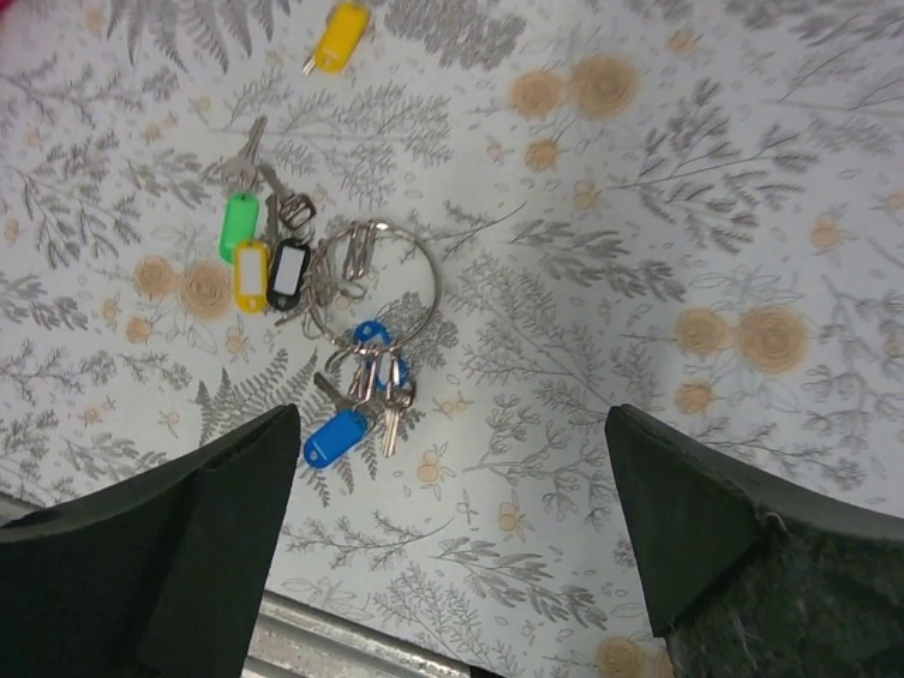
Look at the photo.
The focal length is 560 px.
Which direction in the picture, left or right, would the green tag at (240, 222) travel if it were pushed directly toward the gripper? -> Right
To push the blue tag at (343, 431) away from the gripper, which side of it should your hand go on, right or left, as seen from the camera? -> Right
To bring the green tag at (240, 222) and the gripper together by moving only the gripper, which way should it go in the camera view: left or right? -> Left
